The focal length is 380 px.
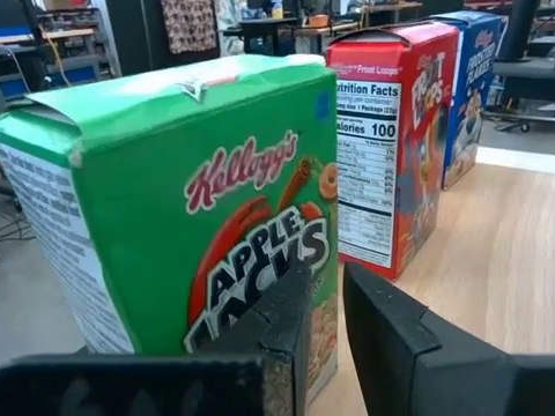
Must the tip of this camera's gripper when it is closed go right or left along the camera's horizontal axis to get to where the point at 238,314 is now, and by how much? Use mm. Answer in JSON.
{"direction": "left", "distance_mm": 24}

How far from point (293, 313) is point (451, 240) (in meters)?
0.19

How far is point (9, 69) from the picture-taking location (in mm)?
2849

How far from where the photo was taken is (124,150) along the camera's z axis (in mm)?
60

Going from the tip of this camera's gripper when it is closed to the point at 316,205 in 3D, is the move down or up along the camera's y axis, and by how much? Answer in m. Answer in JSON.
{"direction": "up", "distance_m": 0.021}

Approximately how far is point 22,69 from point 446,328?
136.51 inches

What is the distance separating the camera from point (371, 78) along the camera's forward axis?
0.16 metres

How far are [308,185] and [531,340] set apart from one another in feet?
0.45

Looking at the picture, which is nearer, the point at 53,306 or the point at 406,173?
the point at 406,173

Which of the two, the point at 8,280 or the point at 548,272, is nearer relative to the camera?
the point at 548,272

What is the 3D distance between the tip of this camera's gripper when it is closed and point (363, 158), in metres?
0.09

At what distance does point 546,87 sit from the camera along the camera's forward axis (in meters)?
0.69

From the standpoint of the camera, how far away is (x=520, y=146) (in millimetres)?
2861

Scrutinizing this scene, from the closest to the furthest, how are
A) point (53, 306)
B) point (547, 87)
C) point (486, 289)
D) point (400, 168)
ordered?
point (400, 168), point (486, 289), point (547, 87), point (53, 306)

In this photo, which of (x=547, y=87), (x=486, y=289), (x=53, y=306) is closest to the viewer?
(x=486, y=289)

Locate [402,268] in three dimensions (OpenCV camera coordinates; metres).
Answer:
(0.070, 0.034, 0.206)

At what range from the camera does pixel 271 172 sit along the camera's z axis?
0.294 feet

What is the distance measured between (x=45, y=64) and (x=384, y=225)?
331.5 centimetres

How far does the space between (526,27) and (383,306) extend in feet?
2.96

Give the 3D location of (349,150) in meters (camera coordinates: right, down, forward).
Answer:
(0.035, -0.028, 0.179)

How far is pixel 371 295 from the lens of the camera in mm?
80

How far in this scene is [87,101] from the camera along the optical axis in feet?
0.22

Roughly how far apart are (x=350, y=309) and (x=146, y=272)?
50 mm

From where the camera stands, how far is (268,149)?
0.09m

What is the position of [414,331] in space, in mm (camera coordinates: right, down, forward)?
(24, 21, 64)

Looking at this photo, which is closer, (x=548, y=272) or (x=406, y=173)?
(x=406, y=173)

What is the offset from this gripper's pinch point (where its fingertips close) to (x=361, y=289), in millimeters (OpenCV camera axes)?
(4, -2, -25)
